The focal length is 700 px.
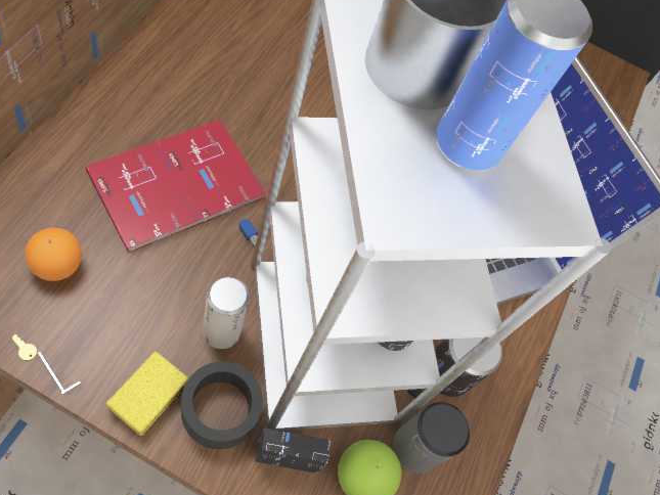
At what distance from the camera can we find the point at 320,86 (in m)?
1.22

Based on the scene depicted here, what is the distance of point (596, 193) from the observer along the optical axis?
105.2 centimetres

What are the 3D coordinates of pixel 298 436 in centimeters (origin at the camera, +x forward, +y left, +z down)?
(85.8, 3.9, 23.3)

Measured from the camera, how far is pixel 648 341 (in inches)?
83.81

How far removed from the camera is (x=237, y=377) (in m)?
0.91

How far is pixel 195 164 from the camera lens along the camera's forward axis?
108.0 centimetres

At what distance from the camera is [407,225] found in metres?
0.48

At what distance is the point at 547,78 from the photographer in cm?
42.7

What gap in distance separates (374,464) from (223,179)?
0.48 meters

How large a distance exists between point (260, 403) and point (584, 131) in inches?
24.46

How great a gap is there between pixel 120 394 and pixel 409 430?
1.214ft

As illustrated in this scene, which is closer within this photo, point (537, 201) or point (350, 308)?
point (537, 201)

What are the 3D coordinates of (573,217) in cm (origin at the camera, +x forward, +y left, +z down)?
(51.6, -17.8, -2.2)

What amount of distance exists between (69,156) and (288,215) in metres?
0.41

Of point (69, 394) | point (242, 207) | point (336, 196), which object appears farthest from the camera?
point (242, 207)

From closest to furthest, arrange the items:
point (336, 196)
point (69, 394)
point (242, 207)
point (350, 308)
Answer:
point (350, 308) → point (336, 196) → point (69, 394) → point (242, 207)

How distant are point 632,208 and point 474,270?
1.452 feet

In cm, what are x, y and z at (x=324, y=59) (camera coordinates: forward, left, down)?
(125.4, 0.9, -33.9)

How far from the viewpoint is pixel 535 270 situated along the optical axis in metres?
1.12

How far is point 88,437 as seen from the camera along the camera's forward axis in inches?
65.94

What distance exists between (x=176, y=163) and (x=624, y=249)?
169.0 cm

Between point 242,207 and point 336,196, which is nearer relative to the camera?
point 336,196
